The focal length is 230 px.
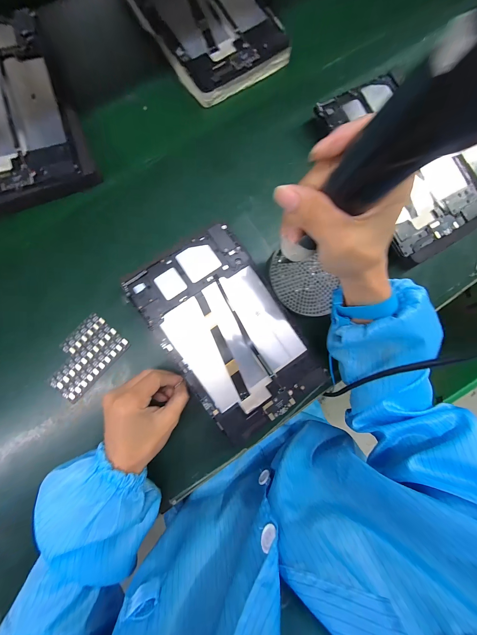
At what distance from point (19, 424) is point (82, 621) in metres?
1.048

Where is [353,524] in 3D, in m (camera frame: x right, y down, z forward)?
(0.102, 0.184, 0.203)

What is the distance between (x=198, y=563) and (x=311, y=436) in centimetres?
20.3

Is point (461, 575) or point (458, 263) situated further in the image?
point (458, 263)

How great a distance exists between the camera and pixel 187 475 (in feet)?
0.976

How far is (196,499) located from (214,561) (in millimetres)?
83

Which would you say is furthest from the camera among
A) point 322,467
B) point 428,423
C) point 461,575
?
point 322,467

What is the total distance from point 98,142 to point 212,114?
0.166 m

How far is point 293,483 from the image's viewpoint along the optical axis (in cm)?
26.2

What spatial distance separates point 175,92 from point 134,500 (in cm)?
52.0

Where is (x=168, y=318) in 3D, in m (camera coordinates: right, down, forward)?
(-0.178, 0.002, 0.579)

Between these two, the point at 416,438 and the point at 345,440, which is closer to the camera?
the point at 416,438

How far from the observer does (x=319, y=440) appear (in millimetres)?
340

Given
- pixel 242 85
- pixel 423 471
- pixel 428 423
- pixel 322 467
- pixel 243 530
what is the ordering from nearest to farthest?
pixel 423 471
pixel 428 423
pixel 243 530
pixel 322 467
pixel 242 85

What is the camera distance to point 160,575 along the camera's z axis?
218 mm

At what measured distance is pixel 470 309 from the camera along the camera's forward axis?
512 mm

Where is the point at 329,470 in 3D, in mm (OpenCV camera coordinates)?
(116, 195, 293)

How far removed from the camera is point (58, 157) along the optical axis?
28.8 centimetres

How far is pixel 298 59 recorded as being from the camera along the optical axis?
0.357 m

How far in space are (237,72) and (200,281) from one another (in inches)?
11.67

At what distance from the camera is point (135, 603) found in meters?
0.202

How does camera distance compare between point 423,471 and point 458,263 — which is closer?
point 423,471

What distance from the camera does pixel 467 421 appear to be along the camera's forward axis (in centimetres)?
22.3
